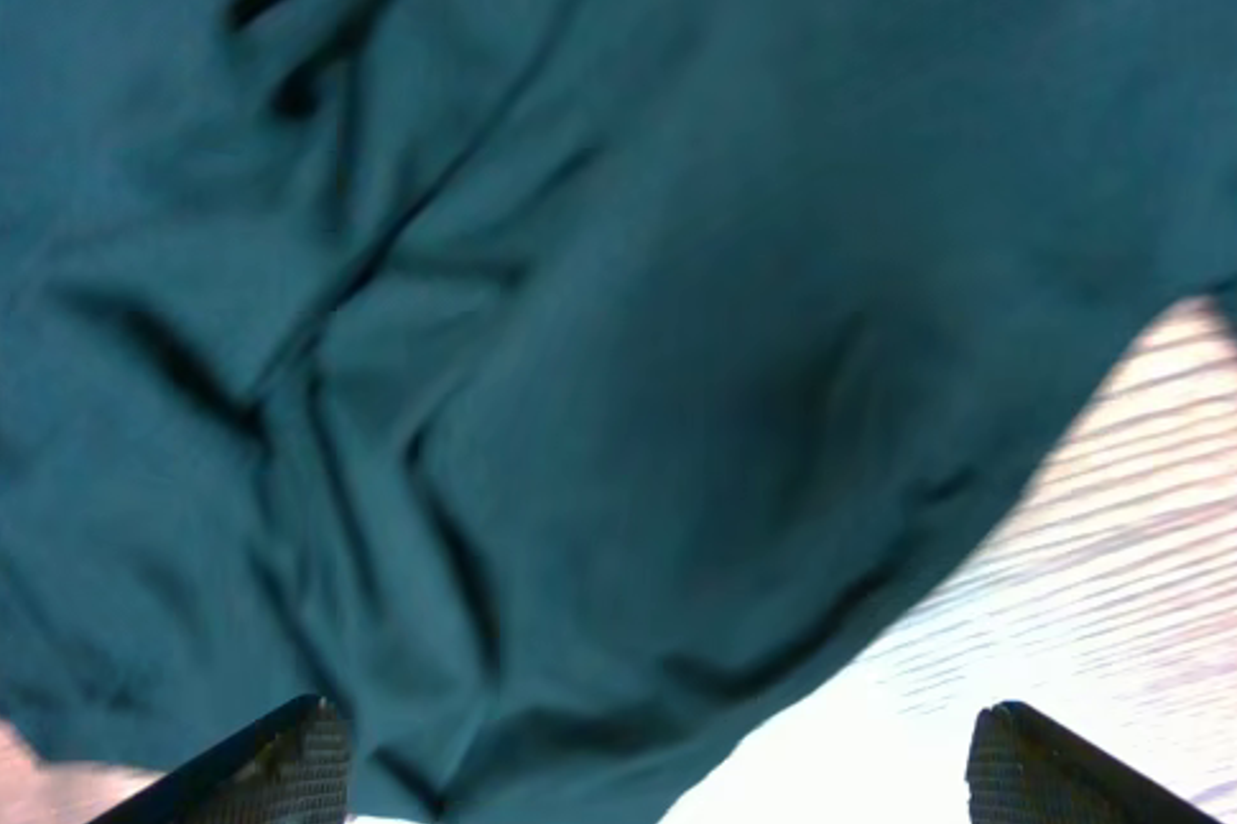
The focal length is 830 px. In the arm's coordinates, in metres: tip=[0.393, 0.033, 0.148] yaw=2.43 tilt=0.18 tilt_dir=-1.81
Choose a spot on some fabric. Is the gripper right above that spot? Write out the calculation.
Fabric: pixel (485, 340)
Going straight down, the gripper lands at: (701, 417)
Gap right in the image ≈ -0.064 m
Gap up in the image ≈ 0.022 m
Image right, in the arm's axes = (cos(yaw), sin(yaw)) = (cos(2.43), sin(2.43)) = (-0.757, 0.653)
Image up, in the arm's axes = (-sin(yaw), cos(yaw)) = (-0.653, -0.757)
Move = gap right · image right + gap up · image up = -0.064 · (-0.757, 0.653) + 0.022 · (-0.653, -0.757) = (0.034, -0.058) m
Target = tip + move = (0.393, 0.033) + (0.034, -0.058) = (0.427, -0.025) m
Length of the move = √(0.034² + (-0.058)²) = 0.067 m
Lined up (within 0.02 m)? 0.067 ≥ 0.02, so no
